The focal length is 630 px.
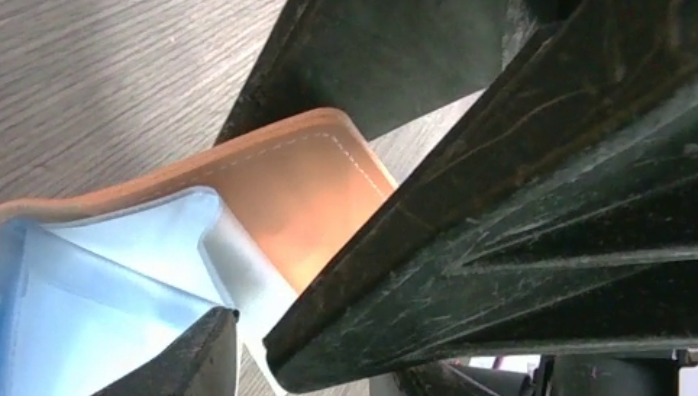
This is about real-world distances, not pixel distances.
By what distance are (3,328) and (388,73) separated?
0.346ft

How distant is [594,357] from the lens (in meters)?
0.328

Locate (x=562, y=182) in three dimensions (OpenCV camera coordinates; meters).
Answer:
(0.023, -0.002, 0.069)

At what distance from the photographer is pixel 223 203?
128 millimetres

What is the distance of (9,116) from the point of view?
5.62 inches

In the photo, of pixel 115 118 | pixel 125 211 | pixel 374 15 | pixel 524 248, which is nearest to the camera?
pixel 524 248

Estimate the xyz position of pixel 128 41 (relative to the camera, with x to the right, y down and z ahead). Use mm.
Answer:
(-63, -44, 177)

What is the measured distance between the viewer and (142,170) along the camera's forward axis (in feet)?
0.597

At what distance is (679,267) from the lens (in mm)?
101

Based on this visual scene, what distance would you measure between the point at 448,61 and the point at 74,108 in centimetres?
9.6

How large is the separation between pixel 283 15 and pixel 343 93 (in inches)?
0.77

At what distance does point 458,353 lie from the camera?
102 millimetres

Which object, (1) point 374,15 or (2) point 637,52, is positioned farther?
(1) point 374,15

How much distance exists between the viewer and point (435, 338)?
98 millimetres

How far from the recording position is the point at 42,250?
14.8 cm

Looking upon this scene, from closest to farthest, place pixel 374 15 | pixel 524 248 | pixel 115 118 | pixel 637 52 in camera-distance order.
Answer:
pixel 637 52
pixel 524 248
pixel 374 15
pixel 115 118

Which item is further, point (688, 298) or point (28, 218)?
point (28, 218)

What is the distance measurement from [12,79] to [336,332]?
106 mm

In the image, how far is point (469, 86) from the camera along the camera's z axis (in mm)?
137

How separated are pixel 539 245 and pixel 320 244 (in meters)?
0.060

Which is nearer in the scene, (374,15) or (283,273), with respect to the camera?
(374,15)

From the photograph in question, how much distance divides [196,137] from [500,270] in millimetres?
141

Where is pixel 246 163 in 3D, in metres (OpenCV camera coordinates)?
(-0.020, -0.007, 0.122)
